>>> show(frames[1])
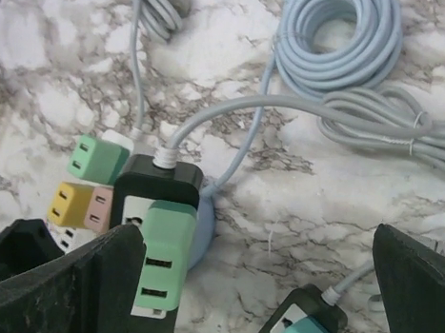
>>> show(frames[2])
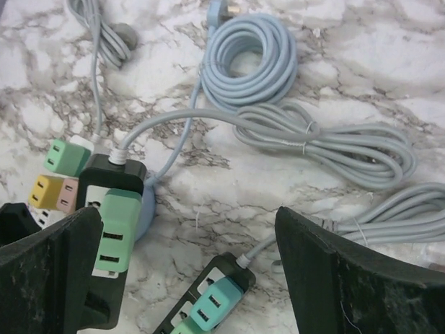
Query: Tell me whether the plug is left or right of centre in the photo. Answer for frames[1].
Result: left
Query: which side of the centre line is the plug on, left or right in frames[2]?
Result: left
